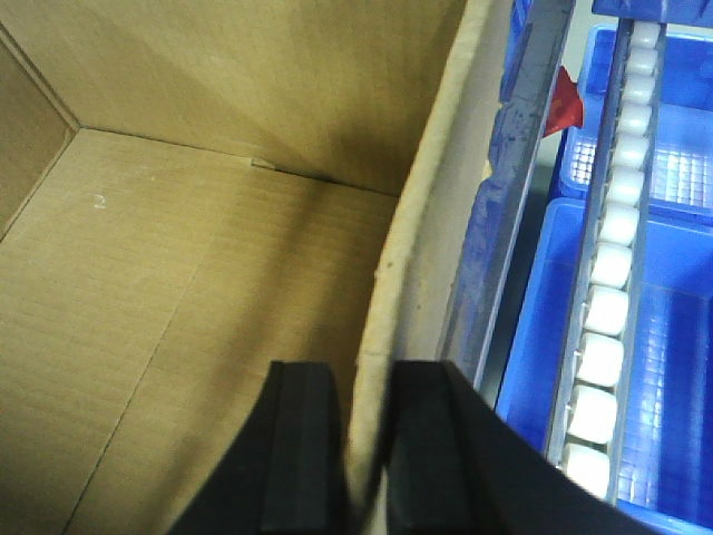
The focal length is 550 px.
Question: distance pixel 703,448 and pixel 225,281
(1) 64.0 inches
(2) 30.7 inches
Answer: (2)

Question: distance pixel 322,207 and pixel 390,323
(1) 9.9 inches
(2) 15.9 inches
Answer: (1)

Question: distance pixel 204,275 and pixel 533,39
(1) 8.2 inches
(2) 2.9 inches
(3) 4.9 inches
(4) 13.8 inches
Answer: (4)

Question: Depth to pixel 703,448, please.
(1) 19.2 inches
(2) 31.0 inches
(3) 11.9 inches
(4) 50.2 inches
Answer: (2)

Question: Depth difference? pixel 533,39 vs. pixel 322,207.
(1) 5.3 inches
(2) 2.4 inches
Answer: (1)

Question: Between pixel 390,323 and pixel 536,38, which is at greater depth?
(1) pixel 536,38
(2) pixel 390,323
Answer: (1)

